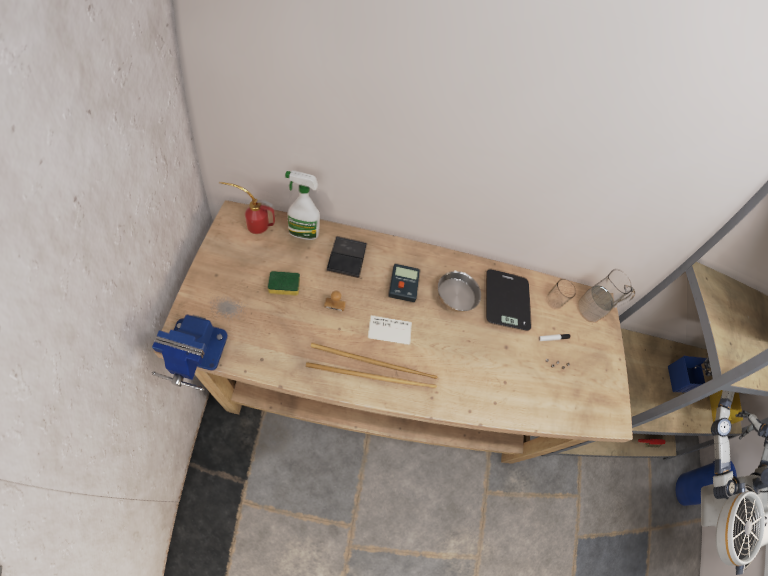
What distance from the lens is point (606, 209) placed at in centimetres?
108.2

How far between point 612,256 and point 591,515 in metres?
1.562

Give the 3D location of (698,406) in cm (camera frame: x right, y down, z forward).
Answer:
(163.7, 61.7, 147.5)

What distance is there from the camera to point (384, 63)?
82.9 cm

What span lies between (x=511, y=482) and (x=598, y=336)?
1.012m

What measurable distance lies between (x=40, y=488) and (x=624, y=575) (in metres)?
2.762

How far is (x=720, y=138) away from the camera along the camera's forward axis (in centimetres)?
74.6

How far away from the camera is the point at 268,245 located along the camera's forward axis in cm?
124.8

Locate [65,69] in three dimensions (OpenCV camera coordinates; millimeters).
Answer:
(-595, -408, 463)

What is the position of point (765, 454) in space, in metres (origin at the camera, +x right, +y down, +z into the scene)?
(1.881, 0.821, 1.102)

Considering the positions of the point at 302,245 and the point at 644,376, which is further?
the point at 644,376

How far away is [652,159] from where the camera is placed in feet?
2.899

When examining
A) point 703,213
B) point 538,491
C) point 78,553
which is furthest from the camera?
point 538,491

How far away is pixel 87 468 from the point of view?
2.496 ft

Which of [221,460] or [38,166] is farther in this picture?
[221,460]

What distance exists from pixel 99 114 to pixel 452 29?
0.803 metres

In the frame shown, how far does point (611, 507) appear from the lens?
70.11 inches

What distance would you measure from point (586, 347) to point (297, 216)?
3.620ft

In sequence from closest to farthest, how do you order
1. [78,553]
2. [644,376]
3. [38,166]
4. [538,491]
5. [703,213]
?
[38,166]
[78,553]
[703,213]
[644,376]
[538,491]

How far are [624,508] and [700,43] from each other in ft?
7.879

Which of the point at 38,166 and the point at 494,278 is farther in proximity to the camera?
the point at 494,278

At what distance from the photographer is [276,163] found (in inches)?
45.37

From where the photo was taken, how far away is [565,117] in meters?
0.858
